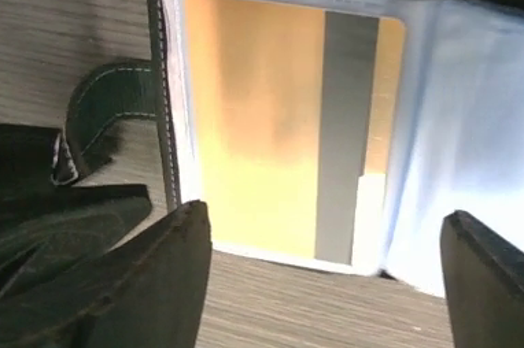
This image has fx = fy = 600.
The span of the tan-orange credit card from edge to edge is six centimetres.
